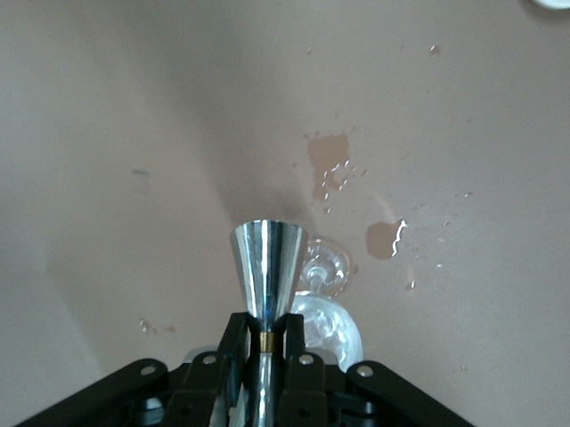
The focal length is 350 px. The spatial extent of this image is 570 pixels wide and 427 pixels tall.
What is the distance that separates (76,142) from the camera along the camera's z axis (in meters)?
0.370

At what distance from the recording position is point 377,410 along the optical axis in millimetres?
101

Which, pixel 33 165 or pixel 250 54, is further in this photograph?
pixel 33 165

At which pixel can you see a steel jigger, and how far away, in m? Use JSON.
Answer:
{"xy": [268, 277], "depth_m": 0.156}

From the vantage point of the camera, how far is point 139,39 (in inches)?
13.05

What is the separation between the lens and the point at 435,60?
0.298 m

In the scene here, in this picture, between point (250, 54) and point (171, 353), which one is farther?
point (171, 353)

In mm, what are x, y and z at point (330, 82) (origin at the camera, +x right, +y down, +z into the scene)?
(39, -124, 316)

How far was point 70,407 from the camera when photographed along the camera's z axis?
0.093 meters

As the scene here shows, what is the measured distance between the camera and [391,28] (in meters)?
0.297

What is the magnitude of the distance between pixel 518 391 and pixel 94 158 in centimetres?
52.0

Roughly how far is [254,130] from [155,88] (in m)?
0.108

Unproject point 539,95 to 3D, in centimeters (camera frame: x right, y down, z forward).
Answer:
(21.5, -10.4, 29.3)

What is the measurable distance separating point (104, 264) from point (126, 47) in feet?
0.789

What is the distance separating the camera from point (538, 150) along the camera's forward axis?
304mm

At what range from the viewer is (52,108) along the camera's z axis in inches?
14.31

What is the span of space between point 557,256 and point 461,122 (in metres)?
0.159

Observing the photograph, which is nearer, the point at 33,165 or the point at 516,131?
the point at 516,131
